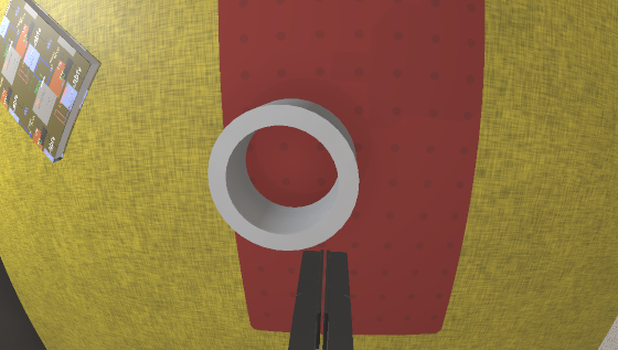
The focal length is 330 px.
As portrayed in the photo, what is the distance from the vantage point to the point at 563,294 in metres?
0.269

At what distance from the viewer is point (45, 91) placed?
0.243 metres

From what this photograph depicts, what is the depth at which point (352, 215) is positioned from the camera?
266mm

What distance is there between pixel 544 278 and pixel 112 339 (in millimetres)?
557

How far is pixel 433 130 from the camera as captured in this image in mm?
237

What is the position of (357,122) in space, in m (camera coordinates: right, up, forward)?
(0.036, 0.040, 0.242)

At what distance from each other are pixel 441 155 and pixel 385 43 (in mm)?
97

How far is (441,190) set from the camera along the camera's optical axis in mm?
251

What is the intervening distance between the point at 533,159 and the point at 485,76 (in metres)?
0.085

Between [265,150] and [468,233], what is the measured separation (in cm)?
18.9

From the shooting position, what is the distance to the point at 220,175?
0.215 metres

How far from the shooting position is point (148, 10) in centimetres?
23.0

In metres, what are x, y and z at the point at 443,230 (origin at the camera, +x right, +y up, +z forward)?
(0.116, -0.046, 0.261)

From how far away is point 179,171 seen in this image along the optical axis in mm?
271
